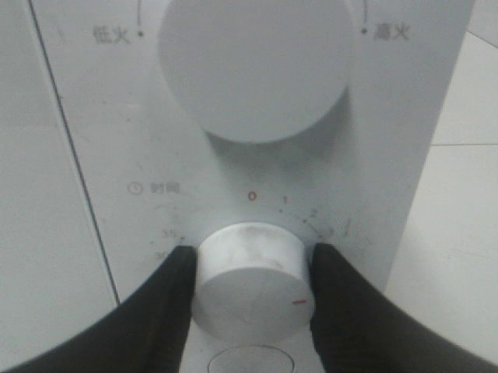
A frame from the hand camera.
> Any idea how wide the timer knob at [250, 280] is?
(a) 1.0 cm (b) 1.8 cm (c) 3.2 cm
(c)
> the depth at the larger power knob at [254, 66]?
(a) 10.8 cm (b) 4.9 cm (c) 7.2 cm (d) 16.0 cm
(c)
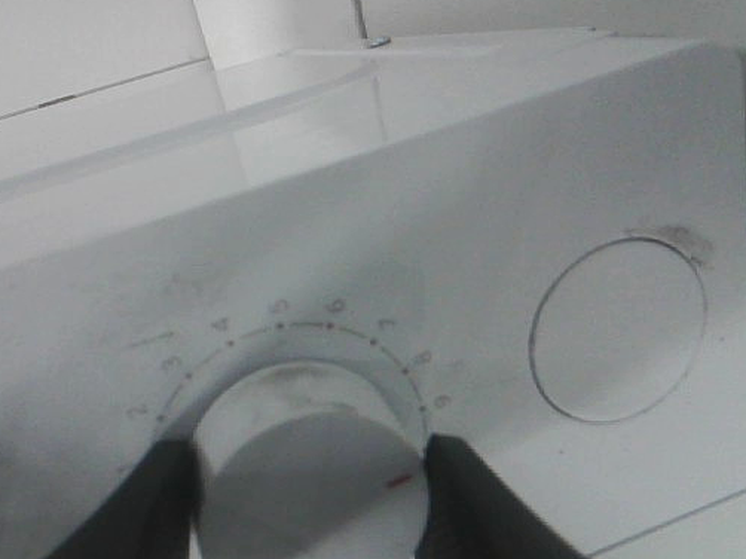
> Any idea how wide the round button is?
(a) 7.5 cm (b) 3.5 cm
(b)
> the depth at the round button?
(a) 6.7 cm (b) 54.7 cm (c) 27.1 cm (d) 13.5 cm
(d)
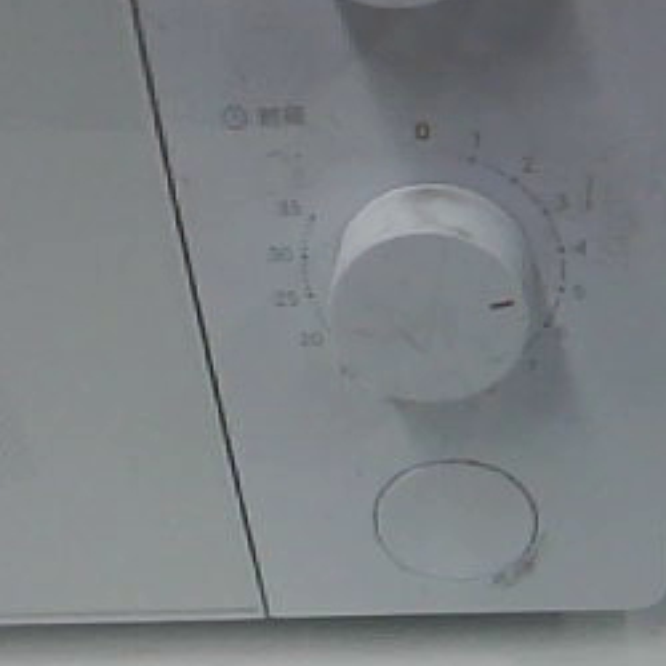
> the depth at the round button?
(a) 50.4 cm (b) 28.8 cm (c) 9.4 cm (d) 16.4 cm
(b)
